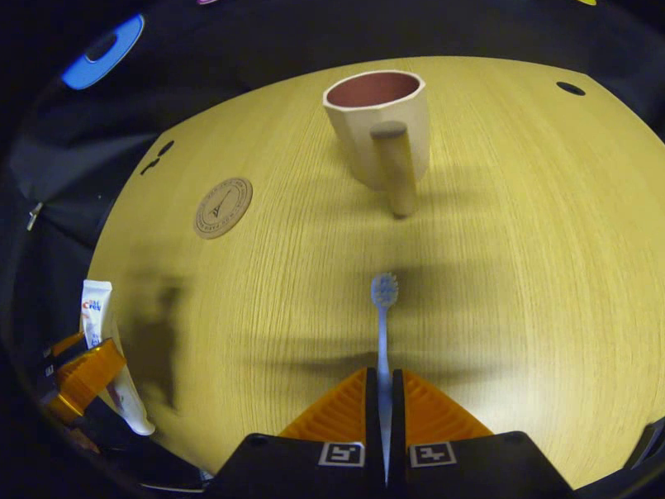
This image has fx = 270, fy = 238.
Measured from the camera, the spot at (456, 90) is 281mm away.
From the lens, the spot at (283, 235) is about 253mm away.
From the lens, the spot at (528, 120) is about 220mm away.
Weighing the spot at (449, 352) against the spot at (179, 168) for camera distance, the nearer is the spot at (449, 352).
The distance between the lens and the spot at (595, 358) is 107mm.
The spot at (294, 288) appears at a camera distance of 222mm.
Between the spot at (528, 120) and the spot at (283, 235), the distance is 321mm.
